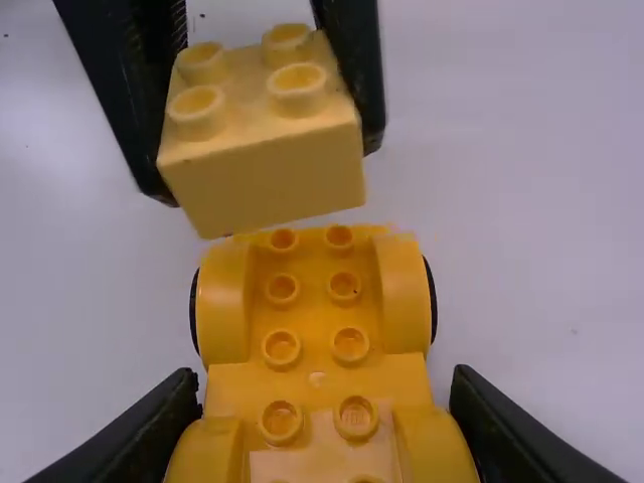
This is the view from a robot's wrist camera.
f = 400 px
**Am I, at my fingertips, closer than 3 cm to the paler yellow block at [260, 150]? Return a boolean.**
false

